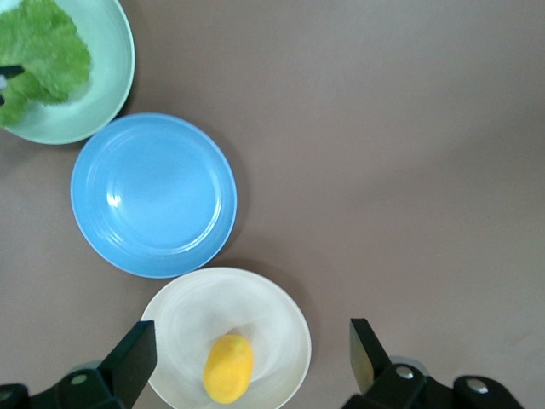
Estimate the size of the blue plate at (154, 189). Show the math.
True size: about 19.5 cm
Opposite edges: (71, 195), (236, 195)
Size in the image = 236 - 71 = 165 px
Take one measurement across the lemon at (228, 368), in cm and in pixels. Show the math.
True size: about 5.6 cm
Opposite edges: (206, 363), (251, 374)
Size in the image = sqrt((251 - 206)^2 + (374 - 363)^2) = 46 px
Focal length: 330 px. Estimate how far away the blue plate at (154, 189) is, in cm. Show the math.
Distance from the camera = focal length * true size / size in the image = 330 * 19.5 / 165 = 39.0 cm
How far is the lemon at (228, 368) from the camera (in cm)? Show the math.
Distance from the camera = focal length * true size / size in the image = 330 * 5.6 / 46 = 40.2 cm
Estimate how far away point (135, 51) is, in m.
0.377
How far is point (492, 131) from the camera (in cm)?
39.6
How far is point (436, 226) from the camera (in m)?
0.419
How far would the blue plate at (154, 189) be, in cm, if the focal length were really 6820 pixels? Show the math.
Distance from the camera = focal length * true size / size in the image = 6820 * 19.5 / 165 = 806.0 cm
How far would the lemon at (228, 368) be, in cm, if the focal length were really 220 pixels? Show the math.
Distance from the camera = focal length * true size / size in the image = 220 * 5.6 / 46 = 26.8 cm
